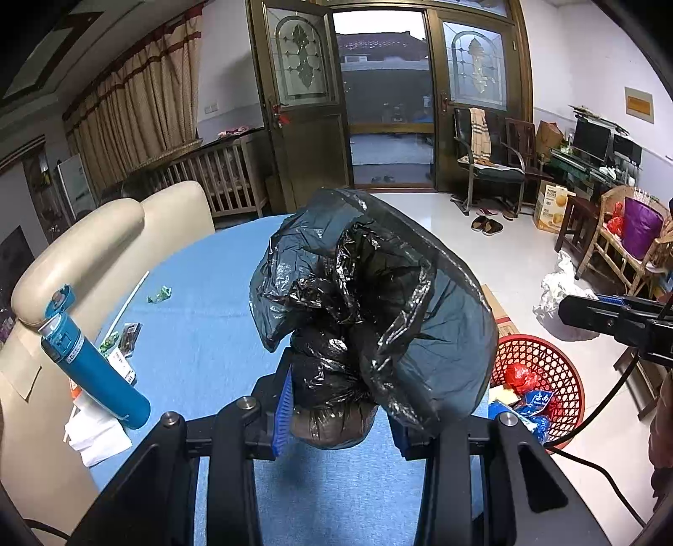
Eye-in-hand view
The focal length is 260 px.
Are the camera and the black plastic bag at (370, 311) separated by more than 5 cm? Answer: yes
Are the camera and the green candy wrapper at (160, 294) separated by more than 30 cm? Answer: yes
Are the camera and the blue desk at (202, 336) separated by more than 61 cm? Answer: no
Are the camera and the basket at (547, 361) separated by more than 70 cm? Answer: no
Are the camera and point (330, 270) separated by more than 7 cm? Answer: yes
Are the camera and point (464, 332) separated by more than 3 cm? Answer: yes
